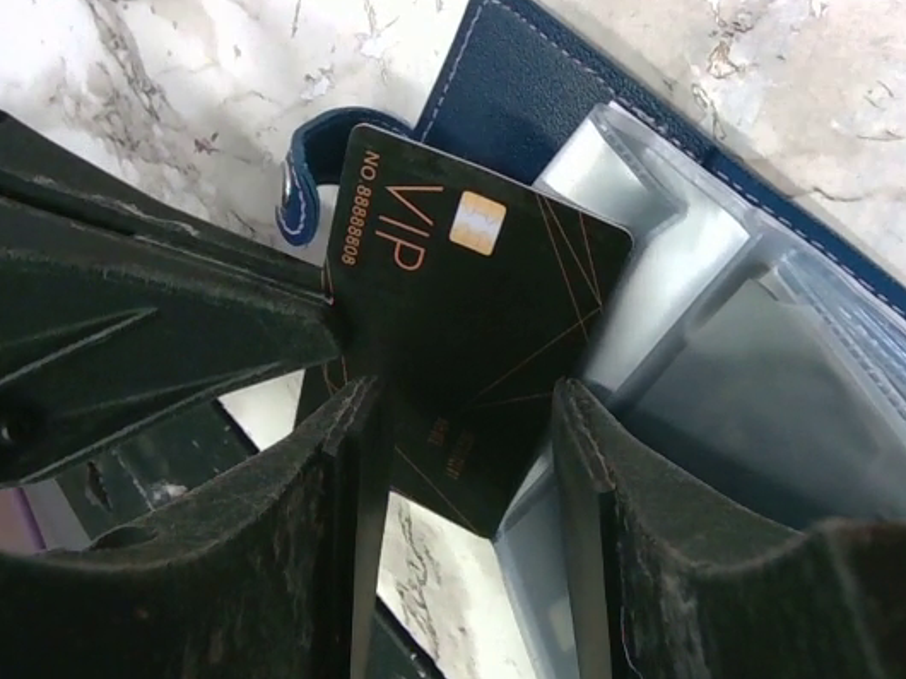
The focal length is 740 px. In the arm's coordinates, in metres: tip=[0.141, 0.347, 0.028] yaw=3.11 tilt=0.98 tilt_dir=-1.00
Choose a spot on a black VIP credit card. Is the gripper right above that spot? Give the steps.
Black VIP credit card: at (474, 269)
Where the gripper would land: (470, 394)
Gap right in the image ≈ 0.005 m
Gap up in the image ≈ 0.025 m
Image right, in the arm's axes = (cos(yaw), sin(yaw)) = (cos(3.11), sin(3.11)) = (-1.000, 0.032)
Image up, in the arm's axes = (-sin(yaw), cos(yaw)) = (-0.032, -1.000)
Move = gap right × image right + gap up × image up = 0.005 × (-1.000, 0.032) + 0.025 × (-0.032, -1.000) = (-0.006, -0.025) m
New position = tip + move = (0.141, 0.347) + (-0.006, -0.025) = (0.135, 0.322) m
Length of the move = √((-0.006)² + (-0.025)²) = 0.026 m
Lined up (within 0.02 m)? 0.026 ≥ 0.02, so no
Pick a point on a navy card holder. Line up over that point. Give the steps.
Navy card holder: at (525, 81)
Where the gripper would land: (470, 394)
Gap right in the image ≈ 0.007 m
Gap up in the image ≈ 0.061 m
Image right, in the arm's axes = (cos(yaw), sin(yaw)) = (cos(3.11), sin(3.11)) = (-1.000, 0.032)
Image up, in the arm's axes = (-sin(yaw), cos(yaw)) = (-0.032, -1.000)
Move = gap right × image right + gap up × image up = 0.007 × (-1.000, 0.032) + 0.061 × (-0.032, -1.000) = (-0.009, -0.061) m
New position = tip + move = (0.141, 0.347) + (-0.009, -0.061) = (0.132, 0.286) m
Length of the move = √((-0.009)² + (-0.061)²) = 0.062 m
Lined up already (within 0.02 m)? 0.062 ≥ 0.02, so no
